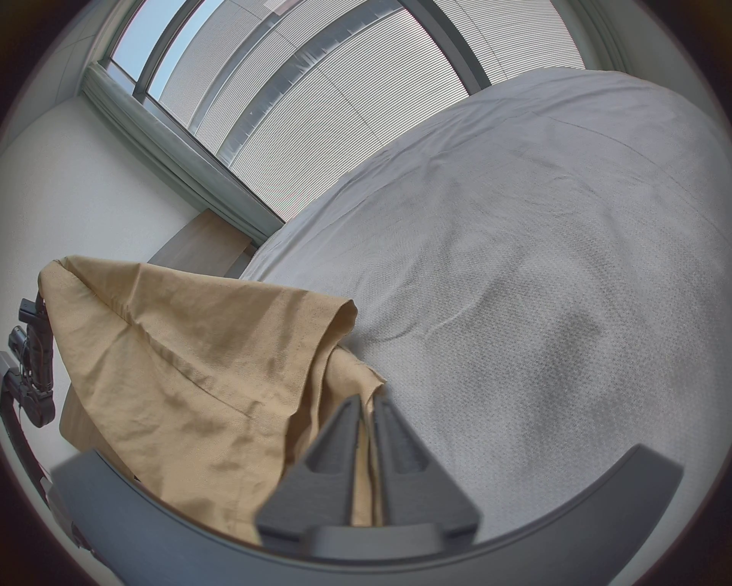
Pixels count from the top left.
(1) What's the depth to the spot at (241,253), in cm?
Solution: 114.0
(2) Work out how far the spot at (475,263) is from the camera's viewpoint. Report lengths in cm.
Solution: 12.3
(3) What distance is the spot at (283,277) from the camera at, in cm?
Solution: 41.0
(4) The spot at (441,367) — depth, in cm?
Solution: 10.0
(5) Estimate depth: the spot at (482,208). Report lengths in cm.
Solution: 14.8
(6) Which has the lower depth value, the spot at (283,256) or the spot at (454,239)?
Solution: spot at (454,239)
